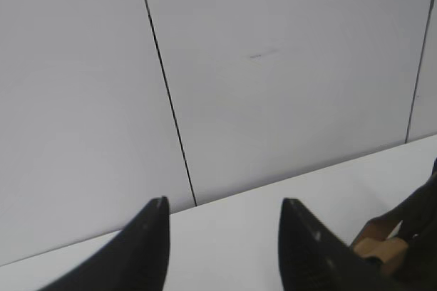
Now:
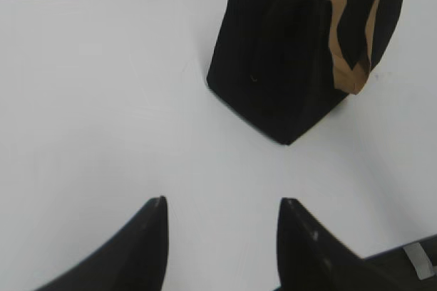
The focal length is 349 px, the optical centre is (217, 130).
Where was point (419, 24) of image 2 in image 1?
out of view
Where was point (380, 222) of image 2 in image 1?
out of view
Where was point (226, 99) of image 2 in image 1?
out of view
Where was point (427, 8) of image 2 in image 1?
out of view
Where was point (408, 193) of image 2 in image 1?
out of view
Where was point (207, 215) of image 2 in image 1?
out of view
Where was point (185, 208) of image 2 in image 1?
out of view
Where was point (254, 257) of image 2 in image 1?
out of view
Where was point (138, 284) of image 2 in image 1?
on the gripper
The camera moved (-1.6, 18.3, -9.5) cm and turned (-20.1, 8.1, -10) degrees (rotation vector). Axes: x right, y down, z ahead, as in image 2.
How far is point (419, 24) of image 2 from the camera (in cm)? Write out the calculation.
In image 1: out of view, so can't triangulate
Depth ≈ 55.5 cm
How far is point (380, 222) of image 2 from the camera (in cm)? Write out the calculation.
In image 1: out of view, so can't triangulate
Depth ≈ 36.7 cm
